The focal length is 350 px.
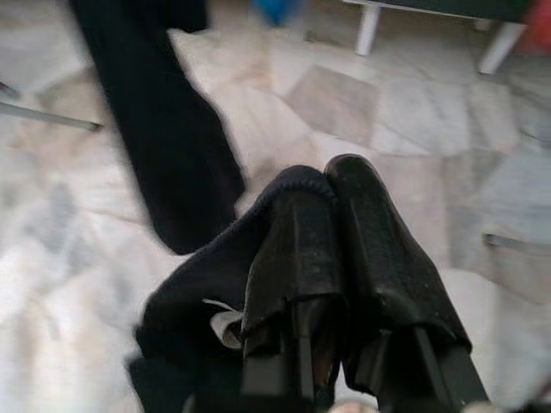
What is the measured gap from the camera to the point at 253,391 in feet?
0.20

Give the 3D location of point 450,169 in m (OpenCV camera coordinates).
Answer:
(0.472, -0.089, 0.928)

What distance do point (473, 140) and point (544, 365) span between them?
57.6 centimetres

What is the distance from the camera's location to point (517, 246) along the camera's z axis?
2.715 feet

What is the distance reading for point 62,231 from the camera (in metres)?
0.83

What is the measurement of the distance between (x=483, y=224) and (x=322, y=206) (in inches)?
36.64

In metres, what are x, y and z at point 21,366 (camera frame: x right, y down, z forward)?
(-0.496, 0.320, 0.686)

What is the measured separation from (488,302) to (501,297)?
3.4 centimetres

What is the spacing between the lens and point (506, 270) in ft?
2.65

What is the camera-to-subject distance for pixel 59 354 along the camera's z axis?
0.70 metres

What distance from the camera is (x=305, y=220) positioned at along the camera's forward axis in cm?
6.6

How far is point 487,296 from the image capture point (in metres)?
0.78

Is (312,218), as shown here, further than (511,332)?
No

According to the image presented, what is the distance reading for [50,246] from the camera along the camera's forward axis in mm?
812

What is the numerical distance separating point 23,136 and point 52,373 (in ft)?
2.14

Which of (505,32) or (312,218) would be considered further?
(505,32)

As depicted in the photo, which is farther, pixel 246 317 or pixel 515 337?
pixel 515 337
